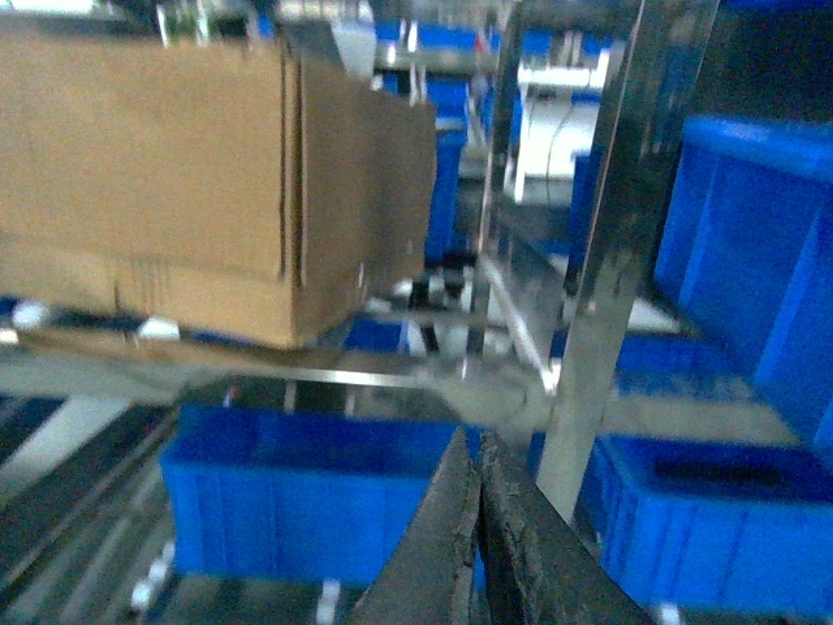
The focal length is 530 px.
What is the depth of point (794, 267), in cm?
34.7
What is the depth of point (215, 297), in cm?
38.3
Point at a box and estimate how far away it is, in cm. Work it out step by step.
Location: (229, 189)
Endpoints: (208, 328), (219, 44)
Apparent size = sqrt((219 - 208)**2 + (328 - 44)**2) = 284 px
Actual size ~ 19.4 cm
Depth = focal length * actual size / apparent size = 530 * 19.4 / 284 = 36.2 cm
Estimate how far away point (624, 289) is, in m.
0.33
